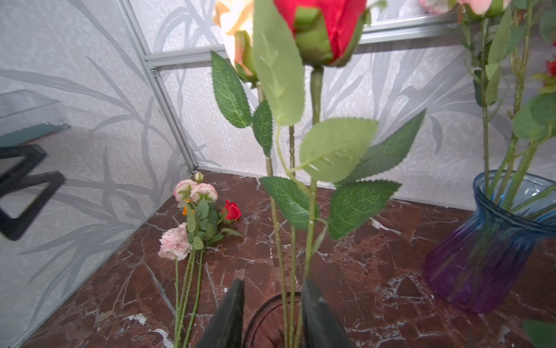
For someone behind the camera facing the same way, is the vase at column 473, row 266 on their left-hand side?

no

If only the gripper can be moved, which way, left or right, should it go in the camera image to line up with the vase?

right

